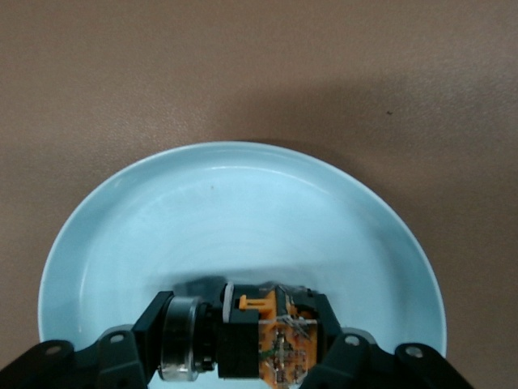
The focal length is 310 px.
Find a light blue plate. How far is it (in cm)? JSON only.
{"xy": [239, 211], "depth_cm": 14.2}
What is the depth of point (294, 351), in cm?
12.4
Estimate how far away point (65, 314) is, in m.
0.150
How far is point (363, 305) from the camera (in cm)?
14.7
